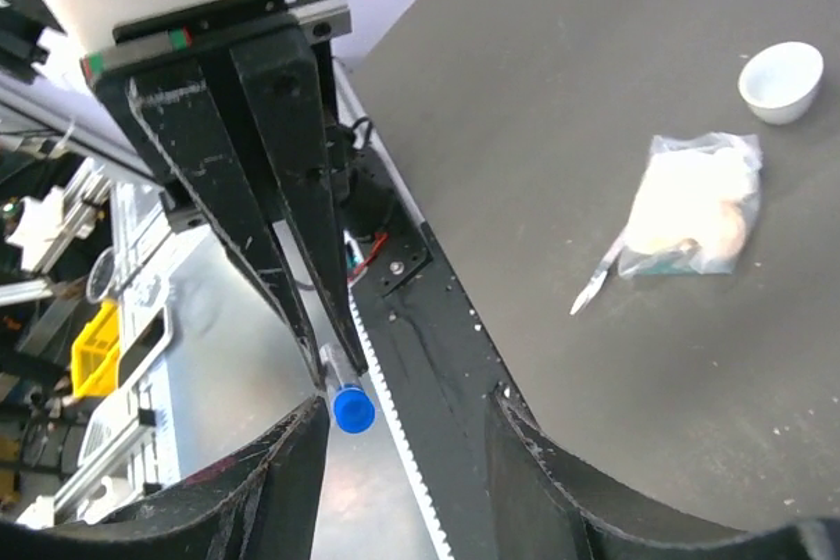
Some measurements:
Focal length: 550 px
**Is a small rightward camera yaw a good way to centre the small white cup at 780,79?**
Yes.

**With y measured upward from the image's bottom edge, is the y of the cap at 350,409 greater than the y of the small white cup at 780,79?**
No.

**If a scanner read this picture from top to bottom, which of the small white cup at 780,79 or the cap at 350,409 would get scanned last?**
The cap.

**Is there more horizontal room between the small white cup at 780,79 and the left edge of the photo than between it and the right edge?**
Yes.

